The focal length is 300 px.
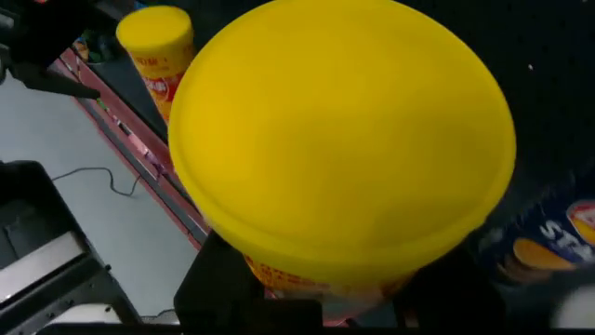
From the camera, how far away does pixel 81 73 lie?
2.053 feet

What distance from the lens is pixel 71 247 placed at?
476 millimetres

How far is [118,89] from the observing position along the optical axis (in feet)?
1.823

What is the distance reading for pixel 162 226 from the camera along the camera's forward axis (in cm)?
138.2

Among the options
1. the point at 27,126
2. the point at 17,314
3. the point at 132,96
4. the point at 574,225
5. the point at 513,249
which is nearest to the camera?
the point at 574,225

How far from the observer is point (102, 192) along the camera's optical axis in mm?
1500

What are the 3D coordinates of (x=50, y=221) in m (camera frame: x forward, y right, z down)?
(0.503, -0.407, 0.087)

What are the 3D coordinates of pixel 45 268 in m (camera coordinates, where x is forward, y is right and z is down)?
(0.454, -0.376, 0.150)

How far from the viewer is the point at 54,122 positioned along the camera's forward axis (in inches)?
67.78

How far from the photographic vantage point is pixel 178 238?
1.347 metres

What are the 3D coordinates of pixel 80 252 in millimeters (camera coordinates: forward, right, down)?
(473, -337, 132)

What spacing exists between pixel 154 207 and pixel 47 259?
1.014 metres

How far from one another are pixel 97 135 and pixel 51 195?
1.317 m

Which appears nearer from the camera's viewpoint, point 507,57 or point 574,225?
point 574,225

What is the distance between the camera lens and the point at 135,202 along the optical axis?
1460 millimetres

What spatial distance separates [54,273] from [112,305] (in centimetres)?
10.1

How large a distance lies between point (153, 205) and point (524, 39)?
1483 mm

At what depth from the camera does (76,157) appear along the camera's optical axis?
62.84 inches

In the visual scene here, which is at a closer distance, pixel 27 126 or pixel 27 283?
pixel 27 283

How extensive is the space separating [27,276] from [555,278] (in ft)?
2.165

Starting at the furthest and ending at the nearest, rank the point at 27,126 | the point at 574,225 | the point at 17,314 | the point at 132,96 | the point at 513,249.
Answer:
the point at 27,126
the point at 132,96
the point at 17,314
the point at 513,249
the point at 574,225

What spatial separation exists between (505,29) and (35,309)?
0.695 m

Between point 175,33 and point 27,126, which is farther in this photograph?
point 27,126
